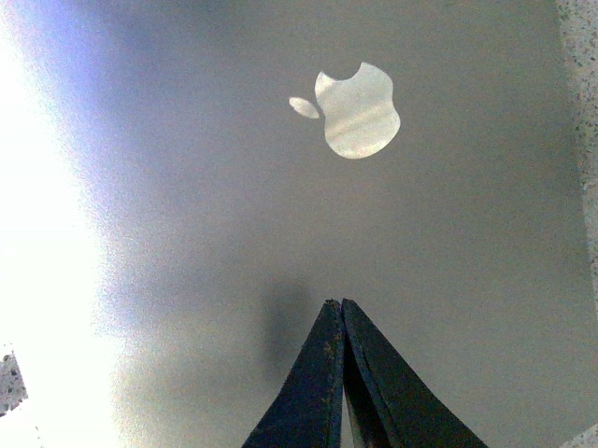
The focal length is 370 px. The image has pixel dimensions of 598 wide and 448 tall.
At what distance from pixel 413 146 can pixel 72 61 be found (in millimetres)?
113

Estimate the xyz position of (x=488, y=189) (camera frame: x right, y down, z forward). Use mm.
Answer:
(77, -16, 151)

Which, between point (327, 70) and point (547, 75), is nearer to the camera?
point (327, 70)

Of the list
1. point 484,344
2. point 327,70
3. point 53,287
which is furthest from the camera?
point 484,344

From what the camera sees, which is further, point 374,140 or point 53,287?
point 374,140

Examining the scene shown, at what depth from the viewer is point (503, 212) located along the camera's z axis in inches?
6.07

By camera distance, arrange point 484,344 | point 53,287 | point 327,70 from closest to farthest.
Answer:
point 53,287
point 327,70
point 484,344

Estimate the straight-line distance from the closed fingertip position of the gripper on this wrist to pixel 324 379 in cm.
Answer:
3.3

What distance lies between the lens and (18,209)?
0.329 ft

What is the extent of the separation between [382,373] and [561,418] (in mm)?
154

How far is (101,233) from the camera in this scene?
0.347 feet

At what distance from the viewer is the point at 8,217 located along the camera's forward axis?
0.327 ft

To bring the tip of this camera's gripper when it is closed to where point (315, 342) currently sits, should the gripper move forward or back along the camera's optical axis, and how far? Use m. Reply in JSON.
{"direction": "back", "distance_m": 0.022}

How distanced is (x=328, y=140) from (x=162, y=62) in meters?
0.057

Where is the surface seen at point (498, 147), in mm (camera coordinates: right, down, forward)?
(83, -34, 153)

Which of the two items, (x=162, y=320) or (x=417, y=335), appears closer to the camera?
(x=162, y=320)

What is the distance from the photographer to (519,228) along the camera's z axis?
0.518ft

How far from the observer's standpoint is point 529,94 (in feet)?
0.525

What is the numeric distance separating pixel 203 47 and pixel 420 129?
8.2 centimetres

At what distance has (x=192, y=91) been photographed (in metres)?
0.113

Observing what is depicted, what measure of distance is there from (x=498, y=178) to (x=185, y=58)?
0.419 ft

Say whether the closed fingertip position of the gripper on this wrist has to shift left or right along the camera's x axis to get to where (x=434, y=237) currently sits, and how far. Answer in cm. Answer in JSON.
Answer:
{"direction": "right", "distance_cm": 4.4}

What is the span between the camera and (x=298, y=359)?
0.241ft

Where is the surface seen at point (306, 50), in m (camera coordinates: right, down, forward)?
(0.002, -0.060, 0.125)

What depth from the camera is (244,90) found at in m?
0.118

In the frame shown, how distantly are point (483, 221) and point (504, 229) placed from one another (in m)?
0.012

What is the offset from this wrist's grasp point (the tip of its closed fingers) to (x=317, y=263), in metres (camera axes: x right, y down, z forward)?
(-0.002, -0.011, 0.025)
